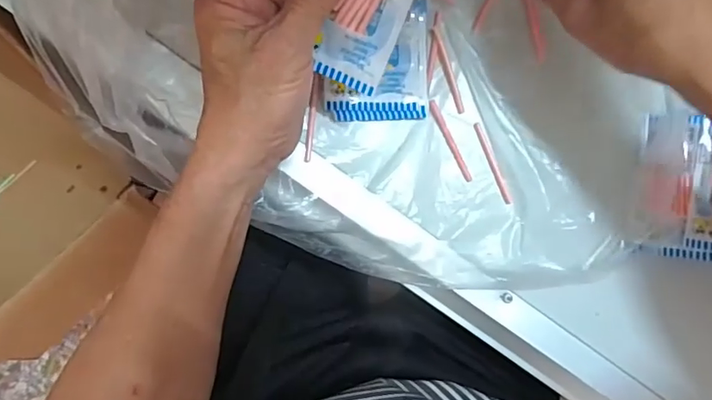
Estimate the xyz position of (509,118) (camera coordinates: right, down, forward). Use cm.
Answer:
(11.1, -5.9, 38.2)

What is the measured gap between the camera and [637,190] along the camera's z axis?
0.386m

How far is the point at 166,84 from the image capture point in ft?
1.181

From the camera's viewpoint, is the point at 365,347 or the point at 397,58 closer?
the point at 397,58

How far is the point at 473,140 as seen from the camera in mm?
384

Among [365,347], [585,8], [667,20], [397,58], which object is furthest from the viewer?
[365,347]

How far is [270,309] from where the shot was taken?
44.9cm

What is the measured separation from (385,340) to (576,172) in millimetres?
202

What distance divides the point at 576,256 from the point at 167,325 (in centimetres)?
28.1

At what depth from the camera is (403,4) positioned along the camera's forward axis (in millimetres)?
286

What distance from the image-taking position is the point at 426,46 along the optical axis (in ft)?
1.229

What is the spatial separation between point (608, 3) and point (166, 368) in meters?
0.313

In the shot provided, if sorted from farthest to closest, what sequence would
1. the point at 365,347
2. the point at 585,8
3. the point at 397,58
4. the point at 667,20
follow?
the point at 365,347 → the point at 397,58 → the point at 585,8 → the point at 667,20

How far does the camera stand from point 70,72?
34.3 cm

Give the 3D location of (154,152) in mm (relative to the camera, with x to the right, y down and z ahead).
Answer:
(-132, -31, 345)

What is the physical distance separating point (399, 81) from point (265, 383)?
258 mm

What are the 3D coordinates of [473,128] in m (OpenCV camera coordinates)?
(0.086, -0.053, 0.384)

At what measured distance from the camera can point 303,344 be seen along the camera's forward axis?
1.443ft

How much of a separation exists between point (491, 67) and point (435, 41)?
0.152 feet

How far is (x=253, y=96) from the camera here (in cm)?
27.8

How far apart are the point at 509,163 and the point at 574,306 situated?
11.9 centimetres

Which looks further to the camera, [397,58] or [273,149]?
[397,58]

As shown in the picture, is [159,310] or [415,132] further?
[415,132]
